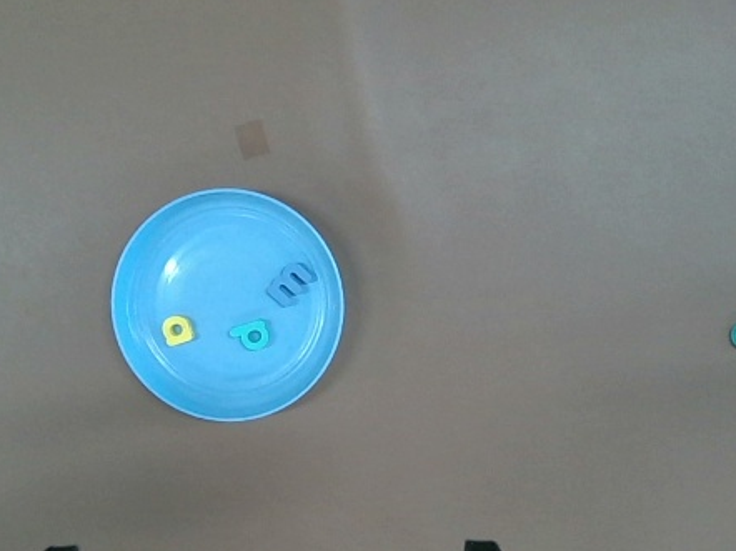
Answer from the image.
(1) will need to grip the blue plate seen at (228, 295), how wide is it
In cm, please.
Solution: 19.7
